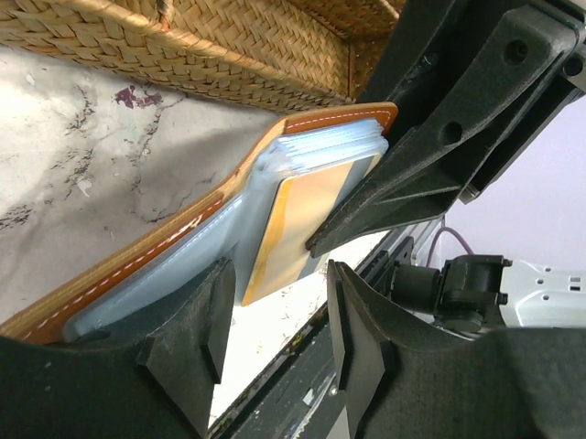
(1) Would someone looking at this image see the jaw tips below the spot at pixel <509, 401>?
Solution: No.
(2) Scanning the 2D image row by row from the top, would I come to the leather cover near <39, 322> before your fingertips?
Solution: No.
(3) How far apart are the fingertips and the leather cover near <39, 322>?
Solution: The gap between the jaw tips and the leather cover near <39, 322> is about 87 millimetres.
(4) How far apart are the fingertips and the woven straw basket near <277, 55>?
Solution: The gap between the jaw tips and the woven straw basket near <277, 55> is about 178 millimetres.
